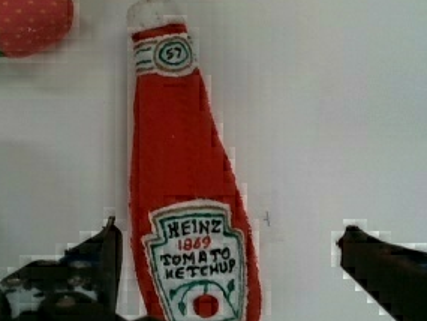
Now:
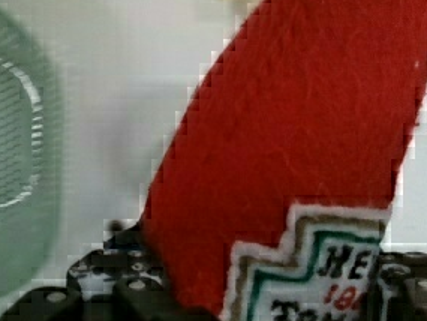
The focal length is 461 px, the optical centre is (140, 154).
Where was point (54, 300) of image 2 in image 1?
on the gripper
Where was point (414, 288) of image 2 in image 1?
on the gripper
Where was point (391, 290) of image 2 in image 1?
on the gripper
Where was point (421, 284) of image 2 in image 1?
on the gripper
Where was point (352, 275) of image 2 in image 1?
on the gripper
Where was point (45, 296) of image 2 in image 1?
on the gripper
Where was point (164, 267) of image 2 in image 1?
on the gripper
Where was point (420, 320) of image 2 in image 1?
on the gripper
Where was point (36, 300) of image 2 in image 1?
on the gripper
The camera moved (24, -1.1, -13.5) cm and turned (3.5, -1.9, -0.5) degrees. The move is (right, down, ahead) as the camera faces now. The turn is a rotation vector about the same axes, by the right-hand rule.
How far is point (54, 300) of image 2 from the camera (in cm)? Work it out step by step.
Same point in image 1: it moves with the camera, so can't triangulate
Depth ≈ 9.9 cm
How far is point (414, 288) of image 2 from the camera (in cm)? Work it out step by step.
Same point in image 1: it moves with the camera, so can't triangulate
Depth ≈ 11.0 cm
